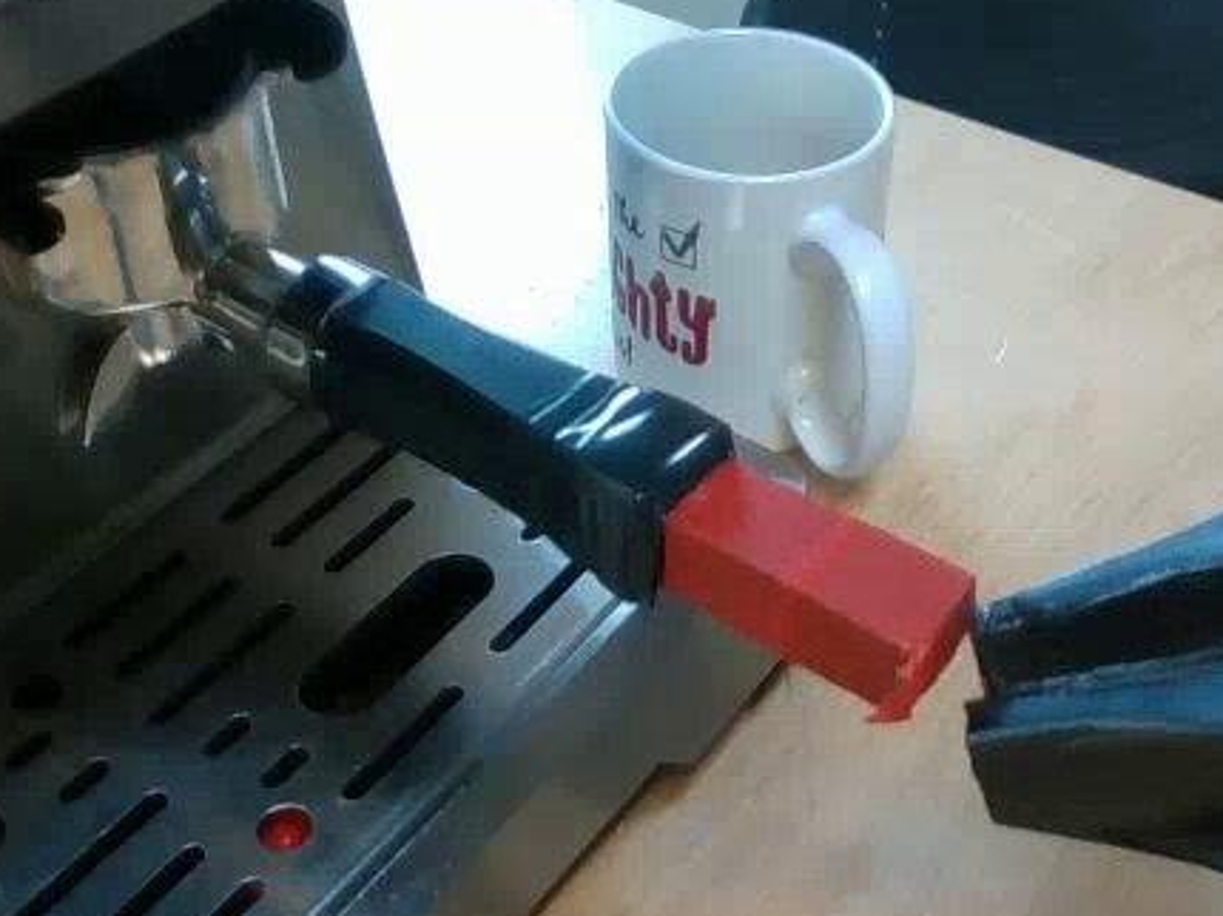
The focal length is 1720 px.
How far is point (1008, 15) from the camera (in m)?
1.10
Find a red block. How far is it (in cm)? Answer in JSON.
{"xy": [814, 584], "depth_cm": 25.6}
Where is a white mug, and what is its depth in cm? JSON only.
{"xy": [752, 220], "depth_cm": 45.6}
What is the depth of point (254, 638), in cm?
38.2
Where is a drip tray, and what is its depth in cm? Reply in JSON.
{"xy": [132, 789], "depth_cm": 35.2}
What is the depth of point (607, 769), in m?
0.38
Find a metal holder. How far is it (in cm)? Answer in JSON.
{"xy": [132, 234], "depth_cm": 28.7}
